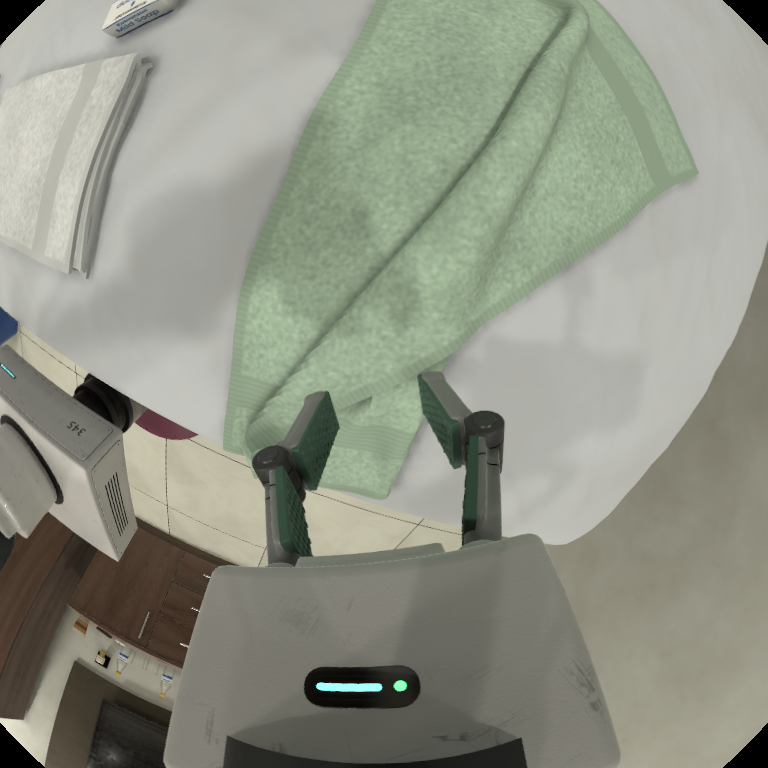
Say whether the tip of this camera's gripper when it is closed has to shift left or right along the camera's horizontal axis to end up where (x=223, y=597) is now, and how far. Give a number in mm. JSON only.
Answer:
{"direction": "left", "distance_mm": 31}

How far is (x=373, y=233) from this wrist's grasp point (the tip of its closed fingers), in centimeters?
15.2

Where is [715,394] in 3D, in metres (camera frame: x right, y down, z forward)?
(1.153, 0.037, 0.625)

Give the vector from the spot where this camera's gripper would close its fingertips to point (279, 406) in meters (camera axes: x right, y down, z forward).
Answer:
(-0.095, 0.007, 0.121)

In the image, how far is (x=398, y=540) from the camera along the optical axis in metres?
1.385

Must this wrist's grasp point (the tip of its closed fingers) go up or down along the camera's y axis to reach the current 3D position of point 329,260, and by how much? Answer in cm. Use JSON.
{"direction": "up", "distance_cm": 11.5}

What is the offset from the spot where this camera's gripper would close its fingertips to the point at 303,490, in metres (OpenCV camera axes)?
(-0.032, 0.033, -0.032)

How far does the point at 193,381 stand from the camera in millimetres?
289

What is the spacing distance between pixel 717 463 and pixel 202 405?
1321mm

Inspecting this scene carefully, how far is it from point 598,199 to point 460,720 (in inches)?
13.64

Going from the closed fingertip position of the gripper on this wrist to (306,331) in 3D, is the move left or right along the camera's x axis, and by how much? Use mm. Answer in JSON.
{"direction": "left", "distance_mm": 65}

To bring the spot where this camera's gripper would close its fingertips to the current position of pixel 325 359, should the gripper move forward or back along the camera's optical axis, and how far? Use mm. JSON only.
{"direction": "forward", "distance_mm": 96}

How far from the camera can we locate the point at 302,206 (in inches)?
8.48

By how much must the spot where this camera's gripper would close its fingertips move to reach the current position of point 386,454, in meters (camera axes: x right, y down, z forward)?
(0.006, 0.059, 0.156)

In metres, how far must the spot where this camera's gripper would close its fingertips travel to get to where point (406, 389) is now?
0.117

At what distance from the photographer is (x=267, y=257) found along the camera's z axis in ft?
0.762

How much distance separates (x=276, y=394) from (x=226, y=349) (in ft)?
0.227

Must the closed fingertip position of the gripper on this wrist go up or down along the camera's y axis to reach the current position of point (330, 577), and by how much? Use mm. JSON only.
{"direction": "down", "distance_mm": 25}

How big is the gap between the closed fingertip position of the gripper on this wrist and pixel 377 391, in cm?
10.5

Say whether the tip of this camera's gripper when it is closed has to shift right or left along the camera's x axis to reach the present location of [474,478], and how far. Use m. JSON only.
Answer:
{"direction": "right", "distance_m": 0.031}
